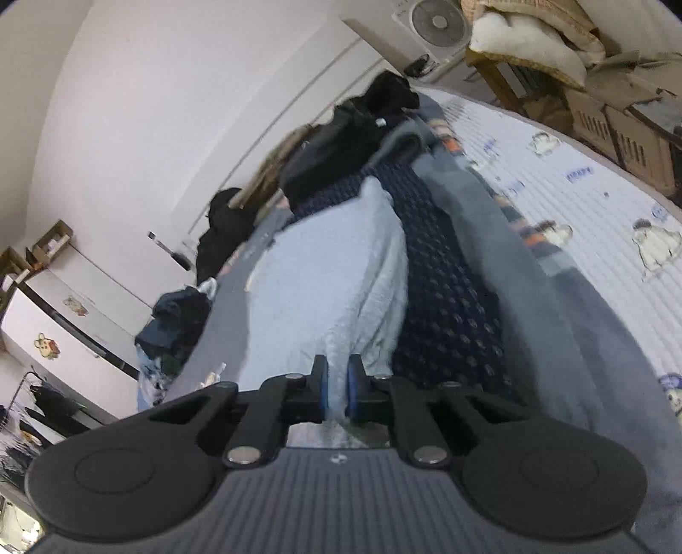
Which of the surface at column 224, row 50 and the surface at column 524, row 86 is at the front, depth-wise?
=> Pretty sure it's the surface at column 524, row 86.
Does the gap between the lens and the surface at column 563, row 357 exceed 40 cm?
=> No.
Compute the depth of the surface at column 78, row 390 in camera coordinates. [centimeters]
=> Roughly 164 cm.
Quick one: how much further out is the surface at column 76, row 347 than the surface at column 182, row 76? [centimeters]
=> Roughly 35 cm.
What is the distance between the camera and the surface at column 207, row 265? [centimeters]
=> Roughly 160 cm from the viewpoint.
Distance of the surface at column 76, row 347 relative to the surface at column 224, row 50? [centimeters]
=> Close to 217 cm.
